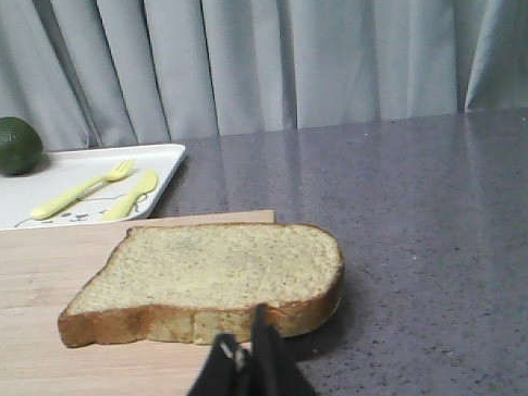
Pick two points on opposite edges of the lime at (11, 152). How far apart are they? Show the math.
Physical size ≈ 7.1 cm
Endpoints: (11, 116), (11, 174)
Size in the image = 174 - 116 = 58 px
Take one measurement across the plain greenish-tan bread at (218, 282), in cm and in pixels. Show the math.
Physical size ≈ 14.1 cm
Endpoints: (84, 286), (342, 280)
Size in the image = √((342 - 84)² + (286 - 280)²) = 258 px
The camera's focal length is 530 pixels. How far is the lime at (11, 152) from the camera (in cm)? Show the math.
Depth = focal length × physical size / size in the image = 530 × 7.1 / 58 = 64.9 cm
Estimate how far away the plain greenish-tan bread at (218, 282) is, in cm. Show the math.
Depth = focal length × physical size / size in the image = 530 × 14.1 / 258 = 29.0 cm
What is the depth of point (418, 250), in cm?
37.0
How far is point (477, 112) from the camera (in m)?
0.740
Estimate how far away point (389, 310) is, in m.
0.304
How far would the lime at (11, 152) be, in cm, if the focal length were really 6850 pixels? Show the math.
Depth = focal length × physical size / size in the image = 6850 × 7.1 / 58 = 838.5 cm
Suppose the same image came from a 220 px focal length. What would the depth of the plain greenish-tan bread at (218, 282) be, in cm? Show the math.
Depth = focal length × physical size / size in the image = 220 × 14.1 / 258 = 12.0 cm
